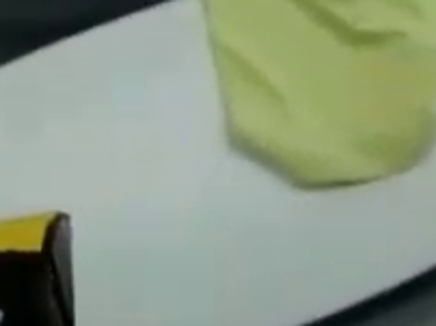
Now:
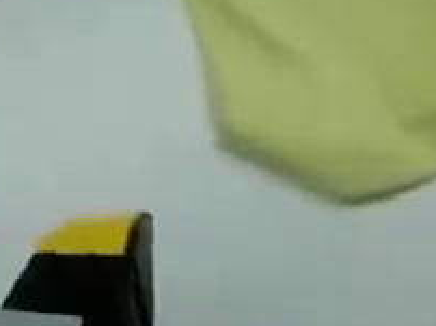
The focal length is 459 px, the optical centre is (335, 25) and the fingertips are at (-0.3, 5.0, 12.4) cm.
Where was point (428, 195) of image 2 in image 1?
[362, 191]
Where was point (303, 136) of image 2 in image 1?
[283, 146]
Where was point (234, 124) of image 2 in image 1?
[238, 134]
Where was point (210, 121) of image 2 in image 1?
[224, 132]
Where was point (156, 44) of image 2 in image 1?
[193, 82]
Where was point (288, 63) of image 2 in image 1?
[277, 101]
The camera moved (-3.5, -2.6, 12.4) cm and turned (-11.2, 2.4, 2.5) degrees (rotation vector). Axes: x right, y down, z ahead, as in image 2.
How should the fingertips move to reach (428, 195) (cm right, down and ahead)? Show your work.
Match in image 1: (362, 191)
Lens distortion: large, but it has little effect on this depth
Corrected for the turn = (362, 191) rotated by (11.2, -2.4, -2.5) degrees = (347, 94)
Disparity in y = 94 - 195 = -101 px
Pixels from centre = 94 - 25 = 69 px
Depth = (focal length * move down - pixels from centre * move ahead) / disparity = (459 * (-2.6) - 69 * 12.4) / (-101) = (-1193.4 - 855.6) / (-101) = -2049 / (-101) = 20.3 cm
Right of the camera ≈ 4.4 cm
Down from the camera ≈ 8.0 cm
Offset = (right, down, depth) - fingertips = (4.4, 8.0, 20.3) - (-0.3, 5.0, 12.4) = (4.7, 3.0, 7.9) cm
Would the fingertips close on that exact spot? no
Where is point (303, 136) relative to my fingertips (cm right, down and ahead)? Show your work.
Match in image 1: (283, 146)
Lens distortion: small
Corrected for the turn = (283, 146) rotated by (11.2, -2.4, -2.5) degrees = (269, 57)
Disparity in y = 57 - 136 = -79 px
Pixels from centre = 57 - 25 = 32 px
Depth = (focal length * move down - pixels from centre * move ahead) / disparity = (459 * (-2.6) - 32 * 12.4) / (-79) = (-1193.4 - 396.8) / (-79) = -1590.2 / (-79) = 20.1 cm
Right of the camera = (x - centre x) * depth / focal length = (303 - 335) * 20.1 / 459 = -1.4 cm
Down from the camera = (y - centre y) * depth / focal length = (136 - 25) * 20.1 / 459 = 4.9 cm
Offset = (right, down, depth) - fingertips = (-1.4, 4.9, 20.1) - (-0.3, 5.0, 12.4) = (-1.1, -0.1, 7.7) cm
Would the fingertips close on that exact spot? no
